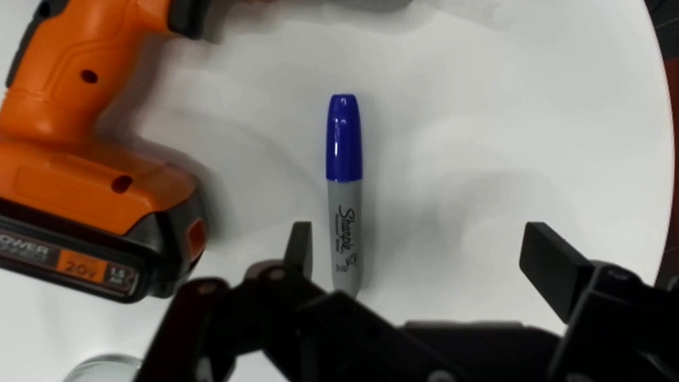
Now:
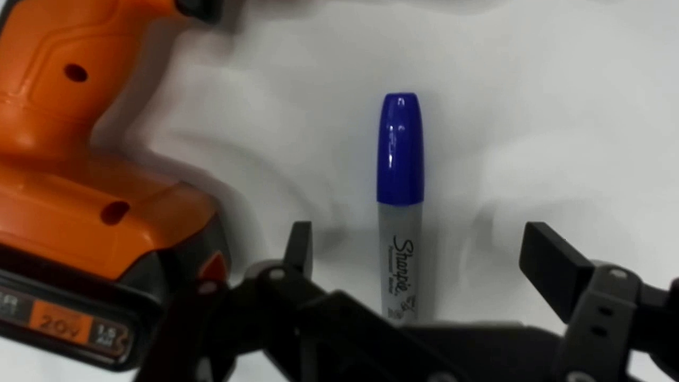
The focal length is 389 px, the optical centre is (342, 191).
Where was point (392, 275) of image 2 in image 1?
[339, 237]
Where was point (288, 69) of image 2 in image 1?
[255, 73]
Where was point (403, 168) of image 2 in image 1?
[346, 152]
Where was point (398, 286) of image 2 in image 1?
[343, 246]
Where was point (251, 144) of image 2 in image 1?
[225, 133]
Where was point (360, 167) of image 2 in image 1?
[313, 151]
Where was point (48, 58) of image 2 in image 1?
[67, 65]
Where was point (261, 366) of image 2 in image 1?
hidden
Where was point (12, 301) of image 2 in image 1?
[44, 250]
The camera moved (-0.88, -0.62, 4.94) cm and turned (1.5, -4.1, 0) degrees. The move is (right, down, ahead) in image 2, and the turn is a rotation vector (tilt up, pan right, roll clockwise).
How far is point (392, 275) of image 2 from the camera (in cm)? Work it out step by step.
Same point in image 1: (339, 237)
Lens distortion: small
Without the rotation = (339, 237) rotated by (-1.5, 4.1, 0) degrees = (367, 247)
Disparity in y = 247 − 275 = -28 px
Pixels from centre = 247 − 191 = 56 px
Depth = (focal length × move down − pixels from centre × move ahead) ÷ disparity = (389 × (-0.62) − 56 × 4.94) ÷ (-28) = (-241.18 − 276.64) ÷ (-28) = -517.82 ÷ (-28) = 18.5 cm
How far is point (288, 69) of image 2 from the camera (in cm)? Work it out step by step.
Same point in image 1: (255, 73)
Lens distortion: small
Without the rotation = (255, 73) rotated by (-1.5, 4.1, 0) degrees = (284, 86)
Disparity in y = 86 − 69 = 17 px
Pixels from centre = 86 − 191 = -105 px
Depth = (focal length × move down − pixels from centre × move ahead) ÷ disparity = (389 × (-0.62) − (-105) × 4.94) ÷ 17 = (-241.18 − (-518.7)) ÷ 17 = 277.52 ÷ 17 = 16.3 cm
